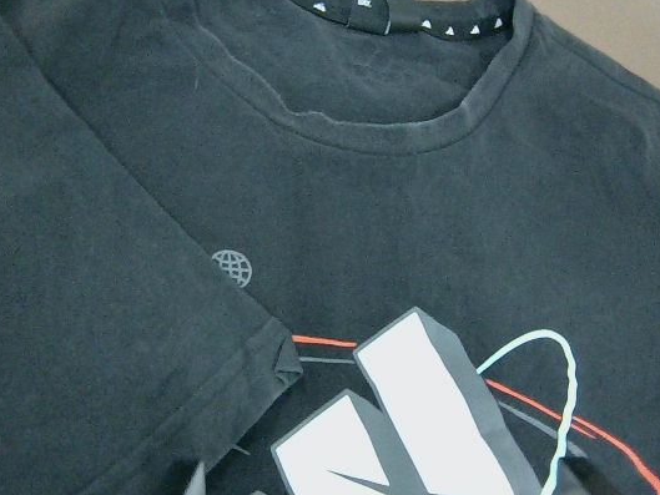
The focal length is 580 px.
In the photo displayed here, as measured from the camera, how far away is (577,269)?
30.1cm

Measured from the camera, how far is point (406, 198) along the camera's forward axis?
11.00 inches

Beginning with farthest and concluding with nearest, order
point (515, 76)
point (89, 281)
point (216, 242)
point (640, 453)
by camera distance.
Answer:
point (515, 76) → point (640, 453) → point (216, 242) → point (89, 281)

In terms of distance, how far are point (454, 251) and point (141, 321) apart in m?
0.147

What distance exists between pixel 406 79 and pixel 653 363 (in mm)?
195

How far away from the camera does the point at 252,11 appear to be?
296 mm

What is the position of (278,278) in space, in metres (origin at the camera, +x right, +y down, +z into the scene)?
(-0.021, 0.013, 0.240)

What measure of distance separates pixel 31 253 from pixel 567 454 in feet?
0.777

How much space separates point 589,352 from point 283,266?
15.9 centimetres

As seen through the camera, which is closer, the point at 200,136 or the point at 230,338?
the point at 230,338

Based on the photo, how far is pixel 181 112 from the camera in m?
0.255

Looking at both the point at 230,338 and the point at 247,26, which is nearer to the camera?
the point at 230,338

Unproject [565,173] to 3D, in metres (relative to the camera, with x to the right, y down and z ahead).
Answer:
(0.132, -0.041, 0.325)

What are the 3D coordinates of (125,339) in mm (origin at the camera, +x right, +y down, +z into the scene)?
(-72, 33, 205)

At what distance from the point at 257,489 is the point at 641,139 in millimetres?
300

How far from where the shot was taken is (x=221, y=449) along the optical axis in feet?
0.671

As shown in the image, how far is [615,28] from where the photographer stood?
15.80 inches

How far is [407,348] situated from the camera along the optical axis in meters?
0.249

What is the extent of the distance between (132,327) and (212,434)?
0.157ft

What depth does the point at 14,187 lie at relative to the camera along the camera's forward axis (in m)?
0.212

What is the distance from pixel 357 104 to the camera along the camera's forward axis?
0.293 m

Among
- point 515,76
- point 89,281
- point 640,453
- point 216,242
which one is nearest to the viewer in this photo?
point 89,281

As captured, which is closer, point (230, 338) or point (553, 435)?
point (230, 338)
